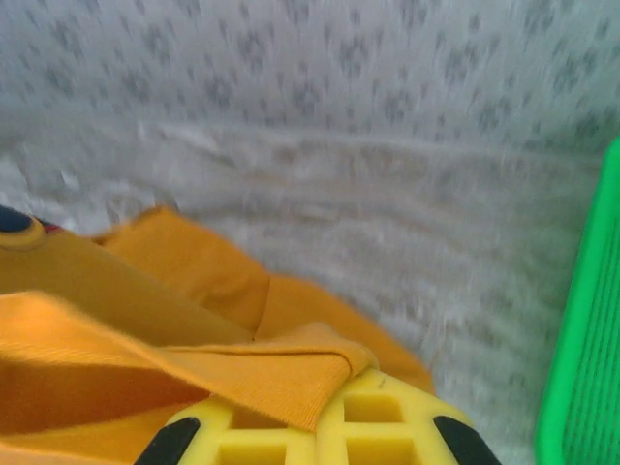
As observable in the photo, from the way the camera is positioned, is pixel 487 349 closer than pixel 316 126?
Yes

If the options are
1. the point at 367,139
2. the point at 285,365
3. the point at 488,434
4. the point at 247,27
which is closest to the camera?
the point at 285,365

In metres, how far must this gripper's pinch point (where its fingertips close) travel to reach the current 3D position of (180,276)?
0.321

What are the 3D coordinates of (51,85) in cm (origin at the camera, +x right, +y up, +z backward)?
(-36.8, 20.9, -53.1)

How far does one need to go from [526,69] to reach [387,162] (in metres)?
0.175

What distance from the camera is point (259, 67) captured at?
1.476 feet

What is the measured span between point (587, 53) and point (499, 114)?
10.1 centimetres

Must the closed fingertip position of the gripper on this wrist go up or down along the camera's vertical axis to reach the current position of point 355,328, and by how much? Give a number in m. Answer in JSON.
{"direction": "down", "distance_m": 0.054}

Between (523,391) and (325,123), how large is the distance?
0.382 m

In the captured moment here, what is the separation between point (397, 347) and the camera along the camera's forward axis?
34.6cm

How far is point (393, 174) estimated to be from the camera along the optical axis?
462 millimetres

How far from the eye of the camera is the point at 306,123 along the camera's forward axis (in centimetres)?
51.8

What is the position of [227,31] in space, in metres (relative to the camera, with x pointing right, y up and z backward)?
(-0.093, 0.223, -0.415)

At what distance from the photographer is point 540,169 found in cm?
45.7

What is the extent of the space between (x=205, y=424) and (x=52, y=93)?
64.5cm

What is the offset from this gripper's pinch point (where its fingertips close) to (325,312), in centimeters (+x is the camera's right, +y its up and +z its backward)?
(1.3, -4.1, -27.0)

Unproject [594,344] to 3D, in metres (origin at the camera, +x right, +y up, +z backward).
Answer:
(0.264, -0.104, -0.349)

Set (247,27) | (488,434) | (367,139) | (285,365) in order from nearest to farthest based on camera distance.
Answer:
(285,365) < (488,434) < (247,27) < (367,139)

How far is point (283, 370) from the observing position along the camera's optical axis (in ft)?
0.255

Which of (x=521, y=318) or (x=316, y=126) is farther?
(x=316, y=126)

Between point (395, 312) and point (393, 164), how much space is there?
188 millimetres

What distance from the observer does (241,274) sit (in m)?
0.385

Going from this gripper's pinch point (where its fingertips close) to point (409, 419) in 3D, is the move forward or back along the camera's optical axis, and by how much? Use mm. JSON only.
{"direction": "back", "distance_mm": 31}

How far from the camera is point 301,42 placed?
412 mm

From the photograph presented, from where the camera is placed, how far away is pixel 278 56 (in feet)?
1.423

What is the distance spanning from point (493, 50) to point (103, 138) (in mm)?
493

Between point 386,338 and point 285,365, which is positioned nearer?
point 285,365
